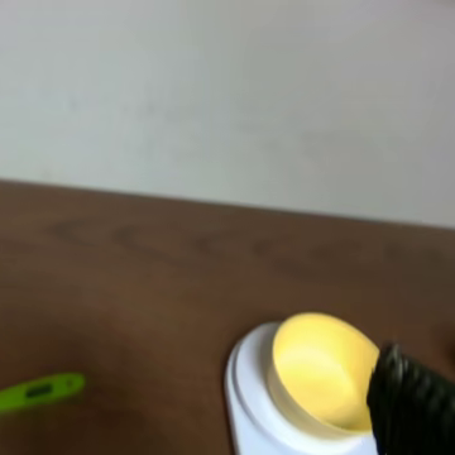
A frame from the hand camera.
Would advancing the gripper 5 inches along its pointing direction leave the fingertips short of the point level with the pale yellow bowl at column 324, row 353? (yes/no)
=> yes
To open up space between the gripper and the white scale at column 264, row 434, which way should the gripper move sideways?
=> left
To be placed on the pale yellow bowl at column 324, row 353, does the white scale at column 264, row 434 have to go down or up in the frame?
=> up
